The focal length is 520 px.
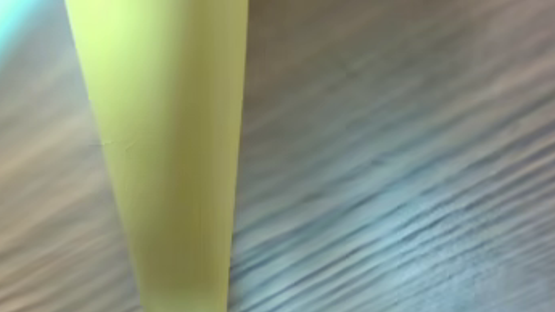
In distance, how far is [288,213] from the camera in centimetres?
15.2

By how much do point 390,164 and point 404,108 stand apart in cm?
1.6

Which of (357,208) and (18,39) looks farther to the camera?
(357,208)

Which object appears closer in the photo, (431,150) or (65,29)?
(65,29)

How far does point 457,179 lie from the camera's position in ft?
0.496

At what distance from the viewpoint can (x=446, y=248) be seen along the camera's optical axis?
6.30 inches

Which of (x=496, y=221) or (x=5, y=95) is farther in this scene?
(x=496, y=221)

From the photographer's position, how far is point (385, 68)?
137mm

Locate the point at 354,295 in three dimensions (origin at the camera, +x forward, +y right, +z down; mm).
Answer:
(165, 23, 43)

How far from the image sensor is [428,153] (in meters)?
0.147

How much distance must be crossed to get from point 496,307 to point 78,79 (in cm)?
14.1

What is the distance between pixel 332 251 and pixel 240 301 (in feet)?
0.108

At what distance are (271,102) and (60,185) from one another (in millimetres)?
65

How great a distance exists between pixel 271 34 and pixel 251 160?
3.4 centimetres

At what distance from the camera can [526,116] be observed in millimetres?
145

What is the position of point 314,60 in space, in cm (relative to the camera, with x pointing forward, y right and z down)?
(13.5, 0.9, -2.4)

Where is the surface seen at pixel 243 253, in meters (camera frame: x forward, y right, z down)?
(0.156, -0.010, 0.029)

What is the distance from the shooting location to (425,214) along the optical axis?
0.155 metres

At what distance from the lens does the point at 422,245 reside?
15.9 centimetres

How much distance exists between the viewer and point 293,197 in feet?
0.491

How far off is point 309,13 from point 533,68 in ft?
0.185
